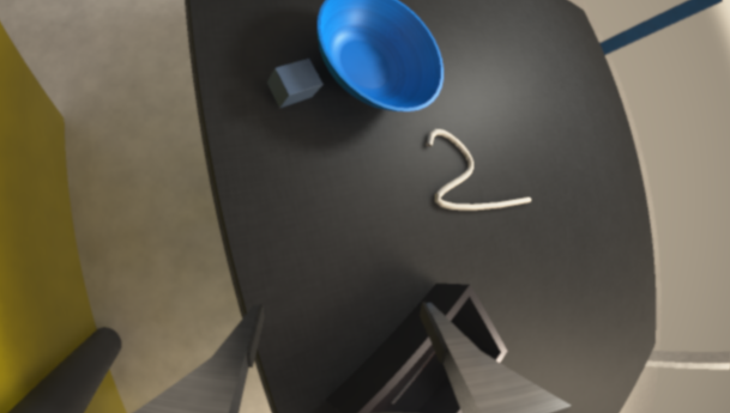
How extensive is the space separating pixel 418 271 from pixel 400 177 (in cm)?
9.6

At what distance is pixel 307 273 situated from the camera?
0.285 metres

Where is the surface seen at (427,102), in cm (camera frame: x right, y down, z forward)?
(6.2, -10.0, 32.0)

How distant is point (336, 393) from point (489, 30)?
1.811 ft

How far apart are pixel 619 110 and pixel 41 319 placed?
147.8 cm

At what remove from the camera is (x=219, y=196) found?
0.256 m

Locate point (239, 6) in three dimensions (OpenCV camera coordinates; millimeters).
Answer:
(-119, -199, 285)

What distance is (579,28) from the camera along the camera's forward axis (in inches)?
30.78

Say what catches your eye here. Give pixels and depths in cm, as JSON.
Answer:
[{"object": "block", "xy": [294, 83], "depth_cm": 27.3}, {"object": "bowl", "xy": [379, 50], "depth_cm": 35.7}, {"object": "hex key", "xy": [412, 377], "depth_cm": 31.9}]

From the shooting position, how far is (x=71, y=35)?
28.03 inches

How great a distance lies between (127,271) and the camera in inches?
29.94

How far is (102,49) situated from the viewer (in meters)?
0.770

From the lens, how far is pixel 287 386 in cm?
26.1

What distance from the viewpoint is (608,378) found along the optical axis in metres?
0.595

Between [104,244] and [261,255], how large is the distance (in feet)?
2.534
